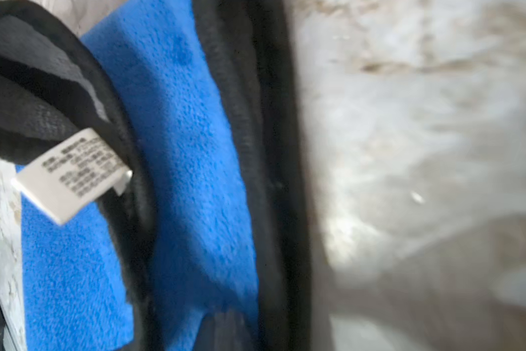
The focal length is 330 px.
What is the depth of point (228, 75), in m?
0.083
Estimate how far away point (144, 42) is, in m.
0.100
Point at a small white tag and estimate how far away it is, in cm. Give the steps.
Location: (79, 169)
Edges: (35, 204), (114, 152)
Size in the image = sqrt((114 - 35)**2 + (204 - 152)**2) = 95 px
Actual size ~ 2.3 cm
Depth = focal length * actual size / size in the image = 330 * 2.3 / 95 = 8.0 cm
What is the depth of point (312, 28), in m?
0.084
